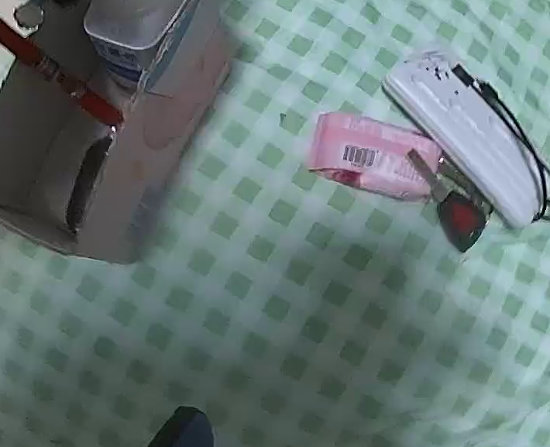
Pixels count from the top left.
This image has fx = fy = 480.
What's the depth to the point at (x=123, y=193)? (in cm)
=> About 26.5cm
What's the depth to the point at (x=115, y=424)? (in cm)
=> About 31.0cm
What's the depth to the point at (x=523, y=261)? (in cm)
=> About 32.9cm
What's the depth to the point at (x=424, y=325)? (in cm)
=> About 32.0cm
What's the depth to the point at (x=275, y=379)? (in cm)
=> About 31.5cm
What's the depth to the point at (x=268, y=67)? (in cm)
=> About 34.7cm
